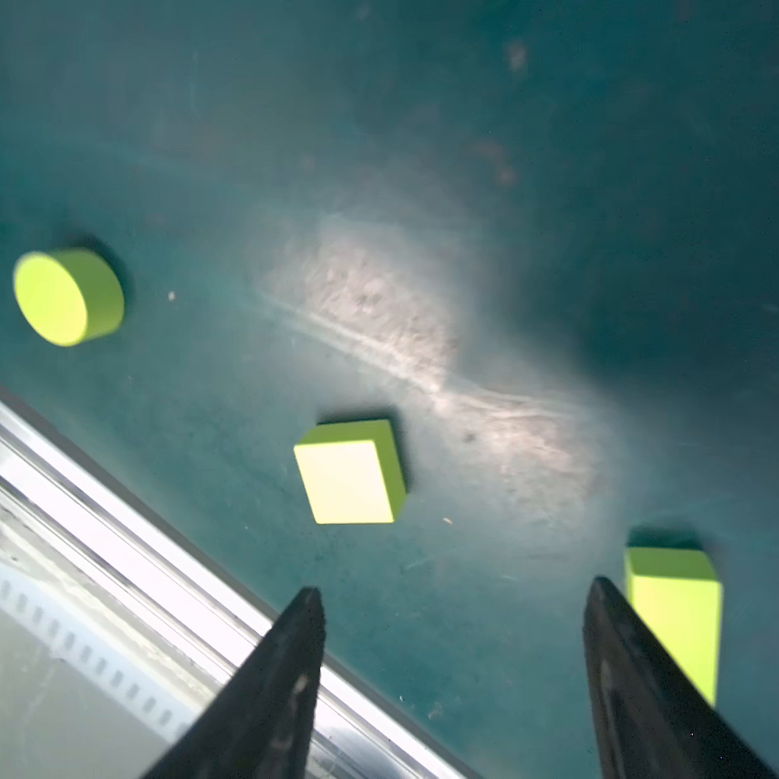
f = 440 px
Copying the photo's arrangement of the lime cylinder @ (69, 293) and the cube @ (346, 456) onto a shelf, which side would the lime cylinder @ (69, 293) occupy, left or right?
Left.
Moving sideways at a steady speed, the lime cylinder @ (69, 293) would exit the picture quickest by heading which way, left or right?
Left.
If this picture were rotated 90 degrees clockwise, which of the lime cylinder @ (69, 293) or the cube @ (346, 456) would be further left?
The cube.
